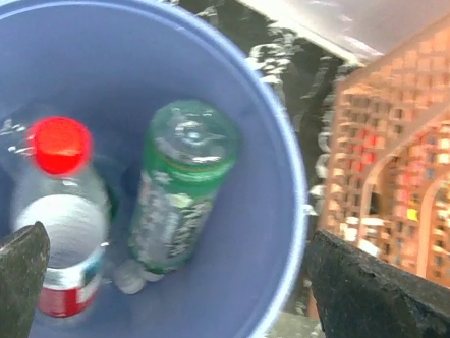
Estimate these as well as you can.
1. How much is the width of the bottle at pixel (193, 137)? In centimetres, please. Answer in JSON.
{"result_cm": 5.6}
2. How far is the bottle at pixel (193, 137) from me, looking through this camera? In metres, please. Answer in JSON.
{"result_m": 0.294}
